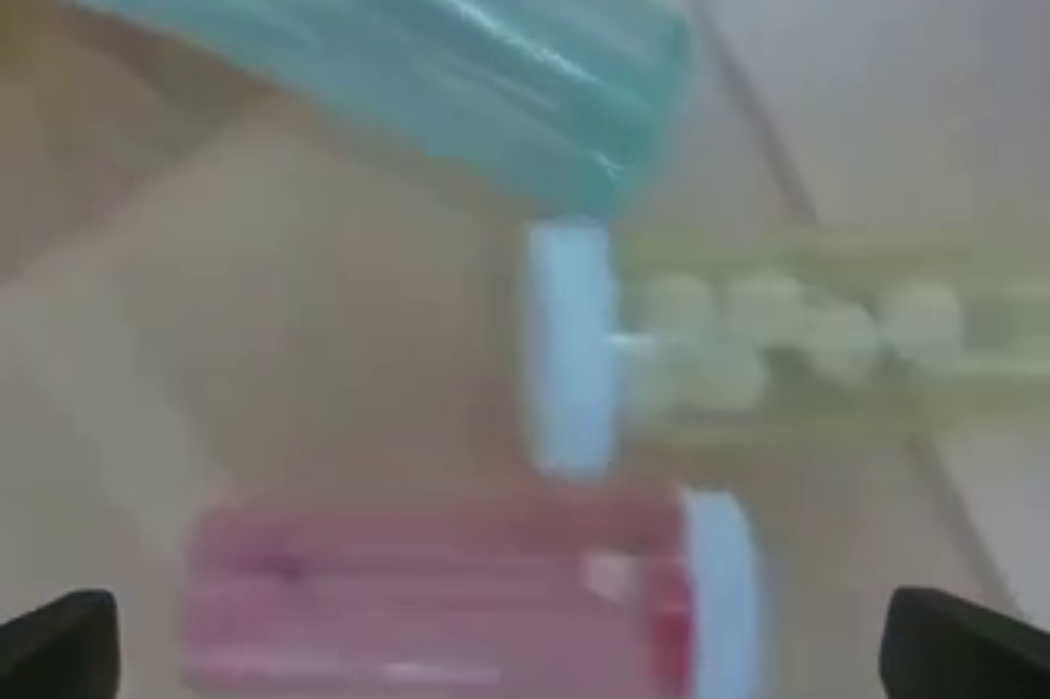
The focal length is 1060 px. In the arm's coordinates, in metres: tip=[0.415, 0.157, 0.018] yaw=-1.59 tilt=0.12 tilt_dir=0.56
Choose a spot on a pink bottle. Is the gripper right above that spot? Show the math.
Pink bottle: pixel (564, 593)
Going straight down, the gripper lands at: (499, 542)
Gap right in the image ~ 0.008 m
Gap up in the image ~ -0.007 m
Image right, in the arm's axes = (cos(yaw), sin(yaw)) = (cos(-1.59), sin(-1.59)) = (-0.019, -1.000)
Image up, in the arm's axes = (-sin(yaw), cos(yaw)) = (1.000, -0.019)
Move = gap right * image right + gap up * image up = 0.008 * (-0.019, -1.000) + (-0.007) * (1.000, -0.019) = (-0.007, -0.008) m
Goal = tip + move = (0.415, 0.157) + (-0.007, -0.008) = (0.408, 0.149) m
Length of the move = sqrt((-0.007)**2 + (-0.008)**2) = 0.011 m
Lined up (within 0.02 m)? 0.011 < 0.02, so yes
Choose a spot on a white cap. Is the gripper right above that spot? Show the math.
White cap: pixel (570, 274)
Going straight down, the gripper lands at: (499, 542)
Gap right in the image ~ 0.005 m
Gap up in the image ~ 0.035 m
Image right, in the arm's axes = (cos(yaw), sin(yaw)) = (cos(-1.59), sin(-1.59)) = (-0.019, -1.000)
Image up, in the arm's axes = (-sin(yaw), cos(yaw)) = (1.000, -0.019)
Move = gap right * image right + gap up * image up = 0.005 * (-0.019, -1.000) + 0.035 * (1.000, -0.019) = (0.035, -0.006) m
Goal = tip + move = (0.415, 0.157) + (0.035, -0.006) = (0.450, 0.151) m
Length of the move = sqrt(0.035**2 + (-0.006)**2) = 0.036 m
Lined up (within 0.02 m)? 0.036 >= 0.02, so no
